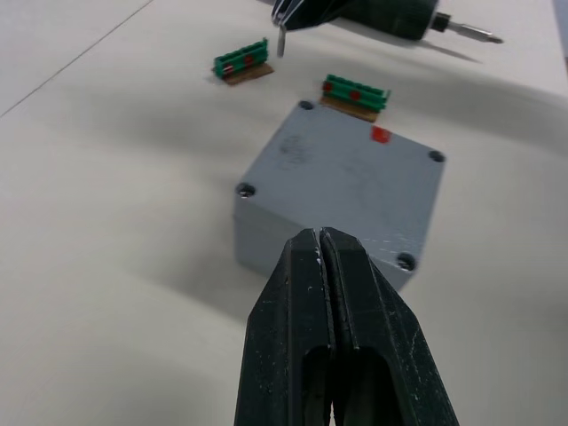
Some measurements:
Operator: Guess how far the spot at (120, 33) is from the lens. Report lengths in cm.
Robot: 27.2 cm
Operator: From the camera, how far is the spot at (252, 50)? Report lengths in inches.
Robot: 10.1 in
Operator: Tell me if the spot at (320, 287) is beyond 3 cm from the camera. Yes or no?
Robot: yes
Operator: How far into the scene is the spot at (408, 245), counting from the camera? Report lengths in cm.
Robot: 12.6 cm
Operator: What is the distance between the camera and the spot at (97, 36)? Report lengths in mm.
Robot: 270 mm
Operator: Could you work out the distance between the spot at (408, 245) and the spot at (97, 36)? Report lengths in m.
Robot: 0.282 m
